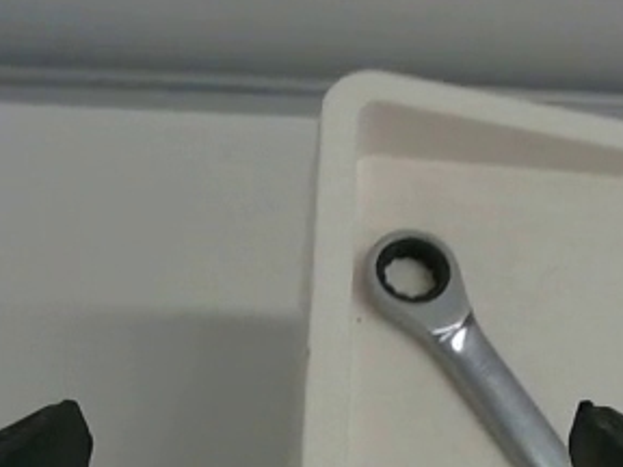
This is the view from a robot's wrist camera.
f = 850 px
The depth of the spot at pixel column 355, row 230 is 324 mm.
Measured in 3D, the distance from the spot at pixel column 541, row 206 to the spot at pixel column 111, row 351 is 325 mm.
The depth at the spot at pixel column 111, row 351 is 562 mm.
Judging by eye, the spot at pixel column 541, row 206 is 345 mm from the camera.
